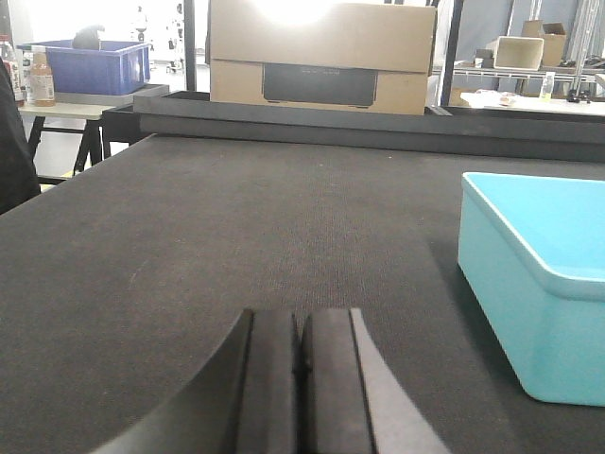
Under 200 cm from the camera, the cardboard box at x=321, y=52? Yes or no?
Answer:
Yes.
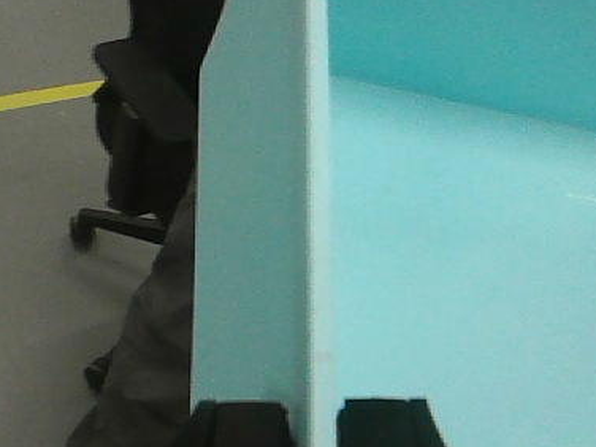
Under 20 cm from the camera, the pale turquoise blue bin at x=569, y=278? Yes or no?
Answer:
No.
